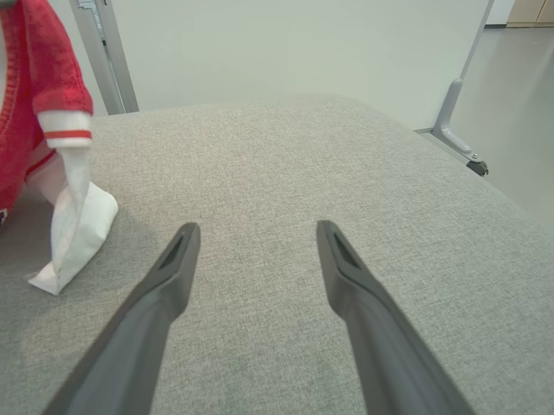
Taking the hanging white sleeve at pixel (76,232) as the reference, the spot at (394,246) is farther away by 6.6 cm.
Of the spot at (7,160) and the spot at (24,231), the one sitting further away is the spot at (24,231).
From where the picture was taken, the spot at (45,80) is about 12.4 cm away.
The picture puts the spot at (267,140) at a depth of 33.2 cm.
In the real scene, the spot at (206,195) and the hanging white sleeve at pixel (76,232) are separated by 10.9 cm, point to point.
